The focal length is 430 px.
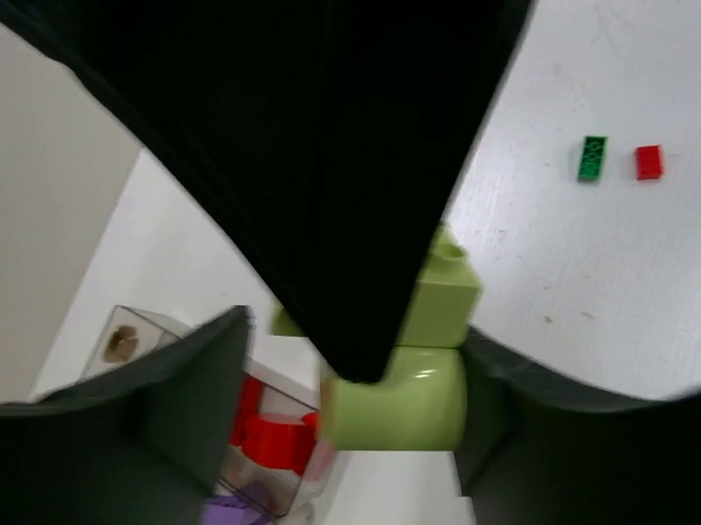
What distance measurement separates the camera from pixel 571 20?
0.379m

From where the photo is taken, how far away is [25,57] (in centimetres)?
38.7

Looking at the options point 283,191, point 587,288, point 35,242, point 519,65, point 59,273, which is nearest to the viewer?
point 283,191

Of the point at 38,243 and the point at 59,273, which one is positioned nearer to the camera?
the point at 38,243

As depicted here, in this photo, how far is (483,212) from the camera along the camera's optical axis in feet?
1.185

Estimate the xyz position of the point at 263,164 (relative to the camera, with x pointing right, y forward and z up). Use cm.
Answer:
(-1.5, 7.3, 1.8)

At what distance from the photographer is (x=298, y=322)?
8.8cm

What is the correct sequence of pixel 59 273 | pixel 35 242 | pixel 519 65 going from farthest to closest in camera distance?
1. pixel 59 273
2. pixel 35 242
3. pixel 519 65

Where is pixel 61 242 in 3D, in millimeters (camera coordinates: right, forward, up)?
(-319, 463, 29)

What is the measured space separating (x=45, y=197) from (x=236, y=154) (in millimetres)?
472

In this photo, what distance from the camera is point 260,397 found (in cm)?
38.2

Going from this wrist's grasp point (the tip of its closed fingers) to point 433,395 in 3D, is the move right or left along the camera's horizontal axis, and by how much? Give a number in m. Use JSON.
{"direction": "right", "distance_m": 0.026}

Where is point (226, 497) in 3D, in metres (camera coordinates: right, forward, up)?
(-0.101, 0.335, -0.180)

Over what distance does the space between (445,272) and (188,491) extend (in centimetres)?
7.6

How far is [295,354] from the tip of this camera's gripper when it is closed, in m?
0.247

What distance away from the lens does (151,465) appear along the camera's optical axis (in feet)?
0.256

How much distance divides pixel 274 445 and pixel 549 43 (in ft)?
1.351

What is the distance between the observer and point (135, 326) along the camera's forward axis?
1.338 feet

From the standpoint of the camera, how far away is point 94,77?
0.063 metres

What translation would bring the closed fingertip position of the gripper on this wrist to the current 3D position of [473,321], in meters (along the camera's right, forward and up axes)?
(0.101, 0.191, -0.026)

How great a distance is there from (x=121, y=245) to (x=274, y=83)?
19.54 inches

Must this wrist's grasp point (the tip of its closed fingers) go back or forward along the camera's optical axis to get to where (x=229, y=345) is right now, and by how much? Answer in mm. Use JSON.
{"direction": "back", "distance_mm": 25}

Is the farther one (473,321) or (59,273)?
(59,273)

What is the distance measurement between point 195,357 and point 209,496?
0.039 metres

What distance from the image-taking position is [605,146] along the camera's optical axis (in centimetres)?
33.5

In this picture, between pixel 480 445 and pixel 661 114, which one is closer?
pixel 480 445

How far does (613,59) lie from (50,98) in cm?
51.8
